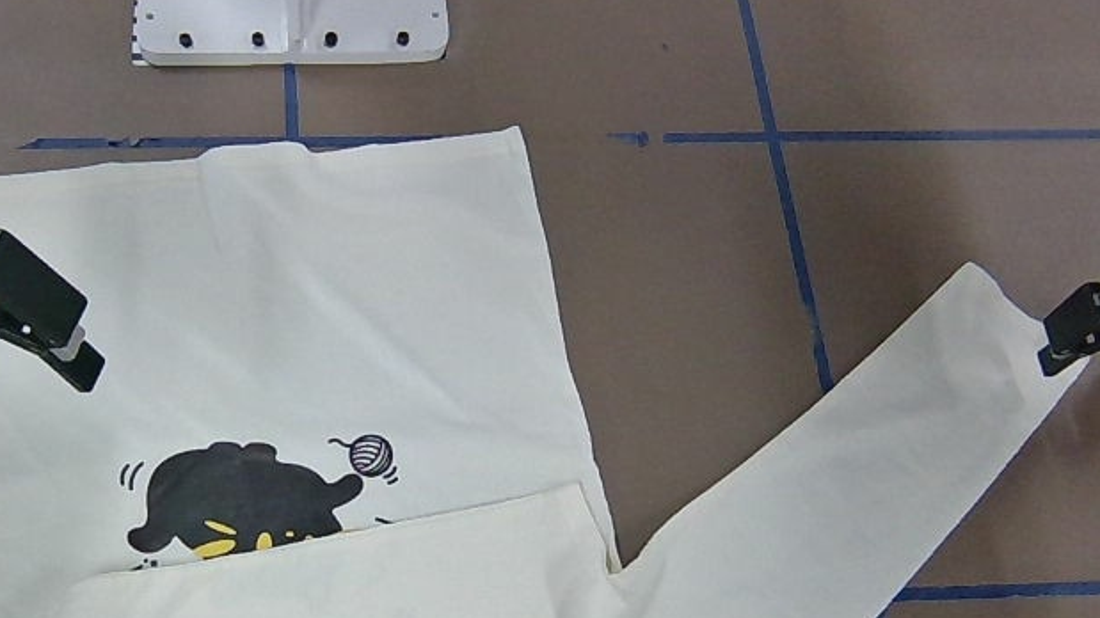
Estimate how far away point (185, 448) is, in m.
0.874
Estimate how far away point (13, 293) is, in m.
0.563
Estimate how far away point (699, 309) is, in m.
0.958
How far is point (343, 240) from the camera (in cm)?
96.2
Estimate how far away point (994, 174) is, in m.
1.020
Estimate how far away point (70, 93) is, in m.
1.011
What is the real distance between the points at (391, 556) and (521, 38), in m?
0.496
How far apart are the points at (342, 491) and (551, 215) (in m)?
0.292
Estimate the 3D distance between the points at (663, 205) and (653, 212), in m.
0.014
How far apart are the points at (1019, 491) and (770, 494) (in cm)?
18.4
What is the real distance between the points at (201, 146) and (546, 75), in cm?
29.8
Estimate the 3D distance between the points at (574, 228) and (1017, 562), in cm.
40.8
